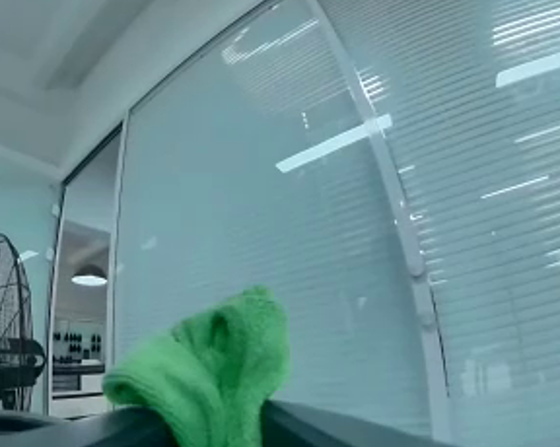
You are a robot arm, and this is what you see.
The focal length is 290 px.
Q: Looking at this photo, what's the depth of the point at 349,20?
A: Approx. 83.0 centimeters.
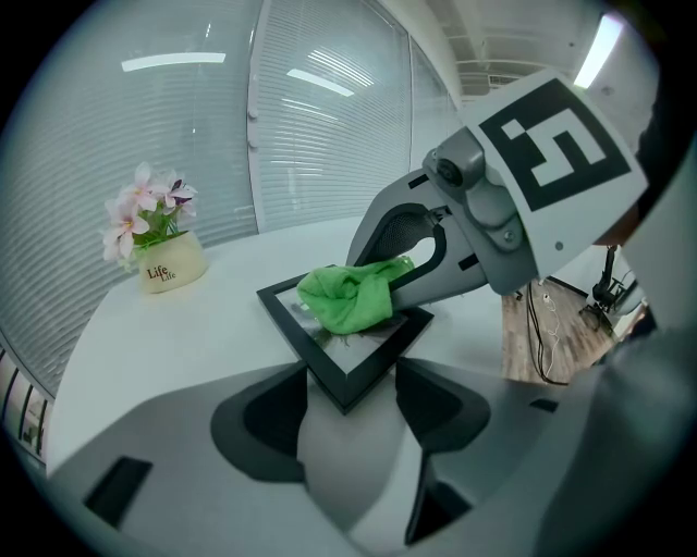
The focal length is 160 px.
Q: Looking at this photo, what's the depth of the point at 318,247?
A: Approx. 33.8 centimeters.
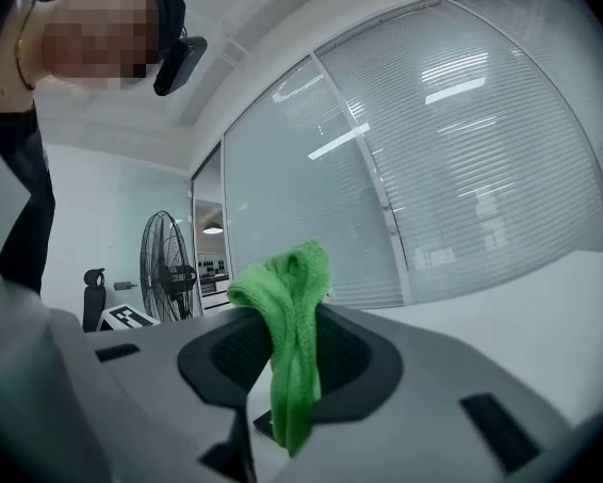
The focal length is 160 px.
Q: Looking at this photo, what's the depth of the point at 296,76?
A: Approx. 74.0 centimeters.
